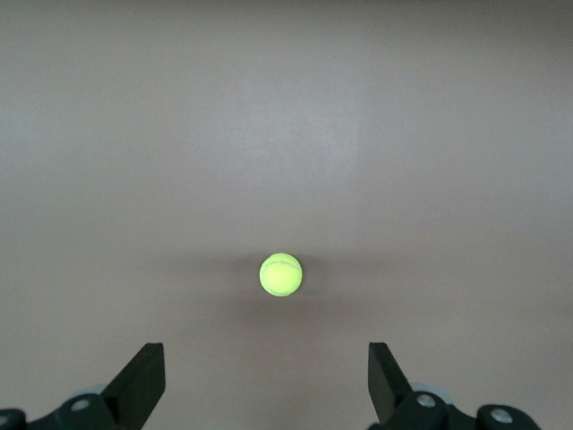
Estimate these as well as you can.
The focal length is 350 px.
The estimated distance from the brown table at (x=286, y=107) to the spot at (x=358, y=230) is 22 centimetres.
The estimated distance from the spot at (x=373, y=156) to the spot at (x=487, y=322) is 34 centimetres.
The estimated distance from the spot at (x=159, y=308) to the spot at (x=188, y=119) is 31 centimetres.
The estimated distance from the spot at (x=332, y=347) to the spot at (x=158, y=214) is 36 centimetres.
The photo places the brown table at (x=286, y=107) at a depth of 53 centimetres.
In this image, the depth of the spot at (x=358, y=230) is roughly 56 centimetres.
